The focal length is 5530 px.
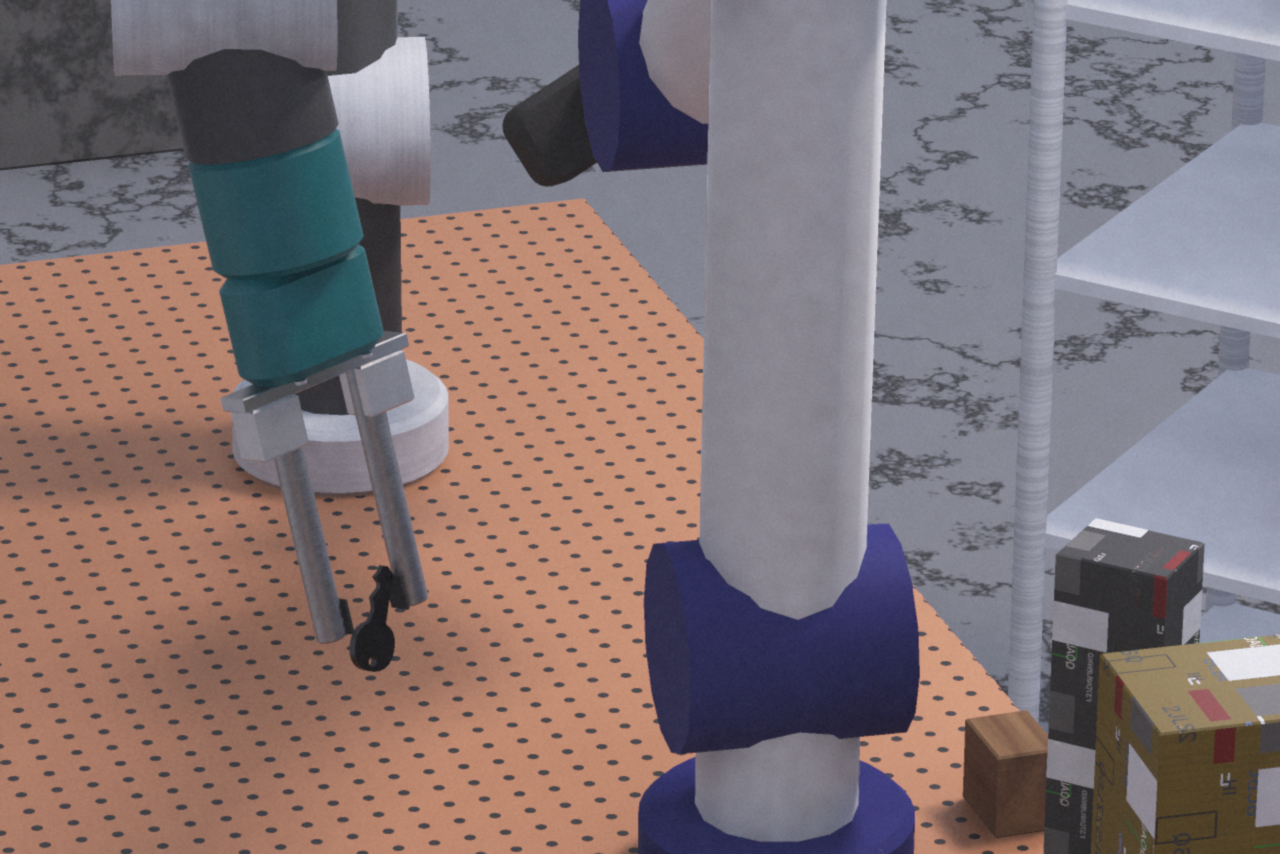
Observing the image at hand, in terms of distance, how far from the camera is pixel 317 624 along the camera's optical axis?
2223 mm

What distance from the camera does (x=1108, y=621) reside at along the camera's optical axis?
2.158 meters

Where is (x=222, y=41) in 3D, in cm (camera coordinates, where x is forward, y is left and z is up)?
(214.5, 16.2, 15.0)

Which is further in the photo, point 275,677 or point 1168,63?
point 1168,63

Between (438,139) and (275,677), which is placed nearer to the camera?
(275,677)

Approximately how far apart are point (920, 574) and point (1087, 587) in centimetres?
203.8

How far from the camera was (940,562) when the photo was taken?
4.214 metres

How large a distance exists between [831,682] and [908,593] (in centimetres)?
4.8

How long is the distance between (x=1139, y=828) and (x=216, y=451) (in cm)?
77.2

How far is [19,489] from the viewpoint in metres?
2.667

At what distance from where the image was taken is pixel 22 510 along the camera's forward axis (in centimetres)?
264.5

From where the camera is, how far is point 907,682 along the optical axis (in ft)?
7.358

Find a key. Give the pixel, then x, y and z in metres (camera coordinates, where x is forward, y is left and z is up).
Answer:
(375,628), at (2.242, 0.107, -0.082)

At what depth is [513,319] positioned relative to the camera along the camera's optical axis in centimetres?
286.2

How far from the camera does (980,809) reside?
2.362 metres

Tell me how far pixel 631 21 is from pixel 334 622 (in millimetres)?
320

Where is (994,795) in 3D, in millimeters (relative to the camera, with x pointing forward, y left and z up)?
(2343, -150, -156)

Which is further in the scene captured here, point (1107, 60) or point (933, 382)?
point (1107, 60)
